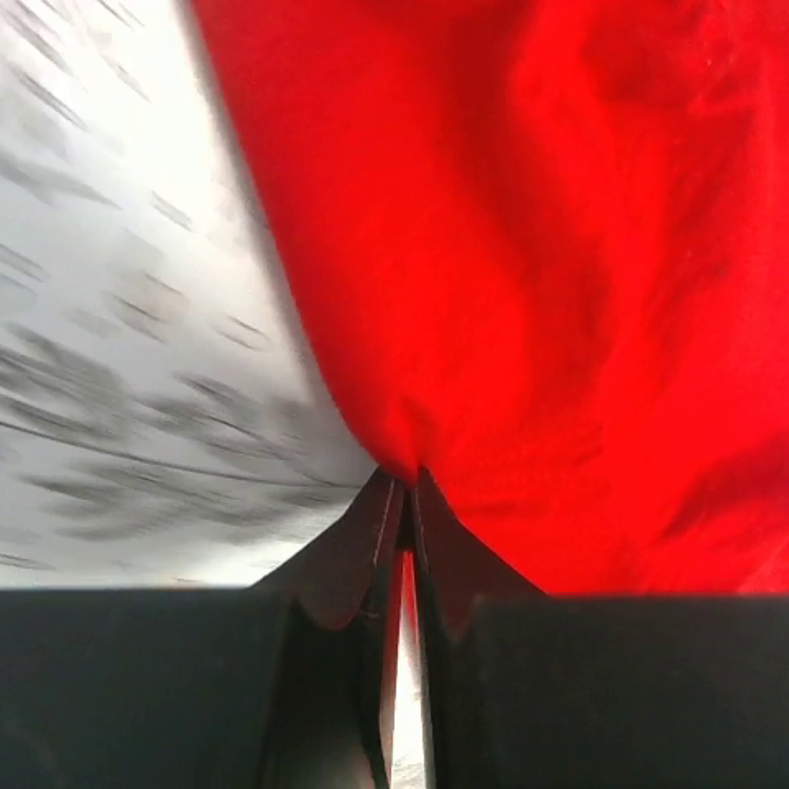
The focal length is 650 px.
The distance from the fingertips to the red cloth at pixel (612, 250) is 69mm.
